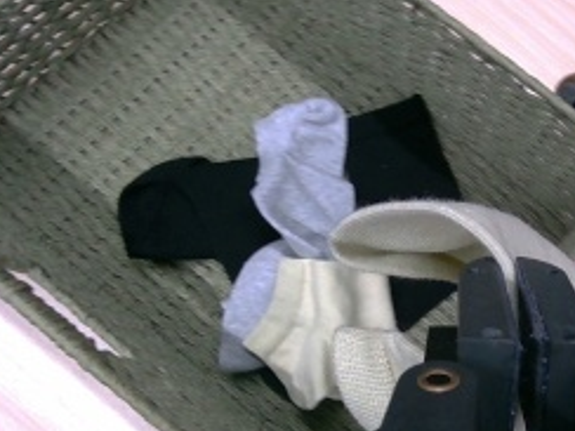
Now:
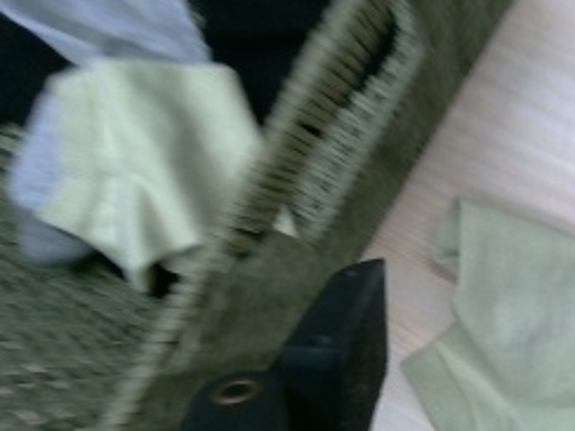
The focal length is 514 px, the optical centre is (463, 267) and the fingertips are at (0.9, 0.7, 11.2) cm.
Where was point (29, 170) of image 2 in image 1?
[238, 309]
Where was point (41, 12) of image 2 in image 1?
[279, 214]
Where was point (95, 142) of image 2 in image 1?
[297, 305]
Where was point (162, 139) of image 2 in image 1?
[344, 312]
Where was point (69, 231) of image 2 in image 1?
[256, 354]
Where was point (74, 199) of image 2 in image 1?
[269, 335]
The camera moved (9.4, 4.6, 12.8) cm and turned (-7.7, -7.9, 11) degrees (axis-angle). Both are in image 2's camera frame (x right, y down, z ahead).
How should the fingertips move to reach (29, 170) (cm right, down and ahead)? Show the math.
In image 1: (238, 309)
Lens distortion: small
With the camera's turn undone = (238, 309) rotated by (7.7, 7.9, -11) degrees = (324, 273)
Disparity in x = 324 − 29 = 295 px
Pixels from centre = 324 − 463 = -139 px
Depth = (focal length × move right − pixels from centre × move ahead) ÷ disparity = (514 × 9.4 − (-139) × 12.8) ÷ 295 = (4831.6 − (-1779.2)) ÷ 295 = 6610.8 ÷ 295 = 22.4 cm
Right of the camera ≈ -19.1 cm
Down from the camera ≈ -4.3 cm
Offset = (right, down, depth) − fingertips = (-19.1, -4.3, 22.4) − (0.9, 0.7, 11.2) = (-20.0, -5.0, 11.2) cm
Between the fingers? no
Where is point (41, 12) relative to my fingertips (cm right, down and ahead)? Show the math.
In image 1: (279, 214)
Lens distortion: small
With the camera's turn undone = (279, 214) rotated by (7.7, 7.9, -11) degrees = (340, 176)
Disparity in x = 340 − 41 = 299 px
Pixels from centre = 340 − 463 = -123 px
Depth = (focal length × move right − pixels from centre × move ahead) ÷ disparity = (514 × 9.4 − (-123) × 12.8) ÷ 299 = (4831.6 − (-1574.4)) ÷ 299 = 6406 ÷ 299 = 21.4 cm
Right of the camera ≈ -17.7 cm
Down from the camera ≈ -10.7 cm
Offset = (right, down, depth) − fingertips = (-17.7, -10.7, 21.4) − (0.9, 0.7, 11.2) = (-18.6, -11.4, 10.2) cm
Between the fingers? no
